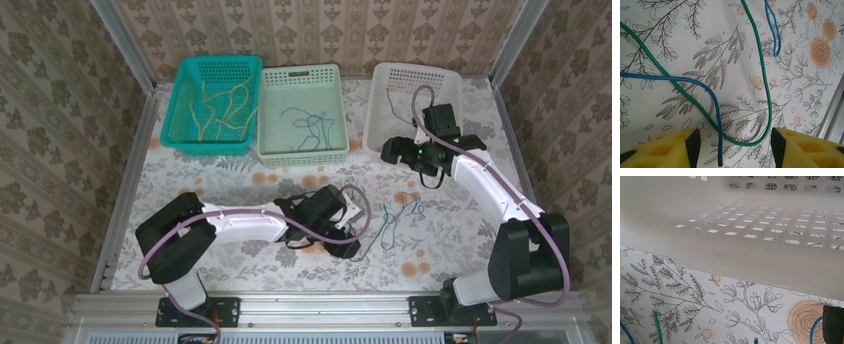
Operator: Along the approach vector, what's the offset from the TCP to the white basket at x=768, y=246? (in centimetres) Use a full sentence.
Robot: The approach-axis offset between the TCP and the white basket at x=768, y=246 is 2.7 cm.
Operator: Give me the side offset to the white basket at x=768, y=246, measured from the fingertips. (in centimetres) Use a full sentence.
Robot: To line the gripper up with the white basket at x=768, y=246, it needs to move 2.1 cm right.
